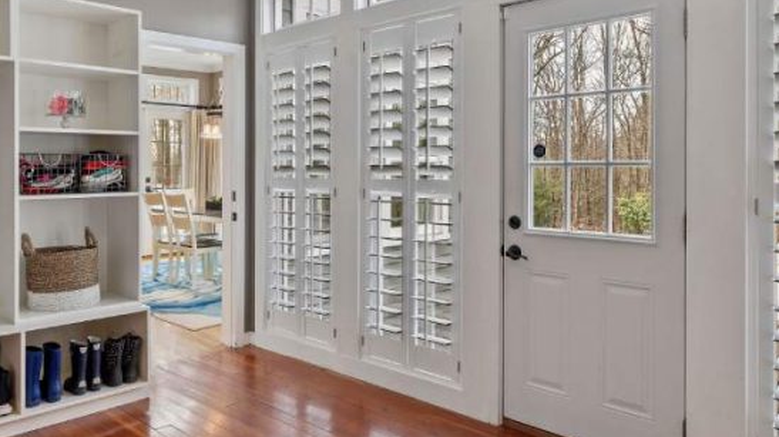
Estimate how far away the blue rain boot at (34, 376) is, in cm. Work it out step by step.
Opposite edges: (34, 345), (34, 406)
True size ≈ 31.6 cm
Size in pixels = 406 − 345 = 61 px
Focal length ≈ 650 px
Distance = focal length × true size / size in pixels = 650 × 31.6 / 61 = 336.7 cm
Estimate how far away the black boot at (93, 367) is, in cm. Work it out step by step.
Opposite edges: (93, 336), (92, 391)
True size ≈ 30.4 cm
Size in pixels = √((93 − 92)² + (391 − 336)²) = 55 px
Distance = focal length × true size / size in pixels = 650 × 30.4 / 55 = 359.3 cm
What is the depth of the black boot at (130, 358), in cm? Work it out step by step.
Opposite edges: (131, 333), (131, 382)
True size ≈ 28.2 cm
Size in pixels = 382 − 333 = 49 px
Distance = focal length × true size / size in pixels = 650 × 28.2 / 49 = 374.1 cm
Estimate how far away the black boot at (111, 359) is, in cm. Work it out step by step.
Opposite edges: (112, 337), (111, 387)
True size ≈ 28.0 cm
Size in pixels = √((112 − 111)² + (387 − 337)²) = 50 px
Distance = focal length × true size / size in pixels = 650 × 28.0 / 50 = 364.0 cm
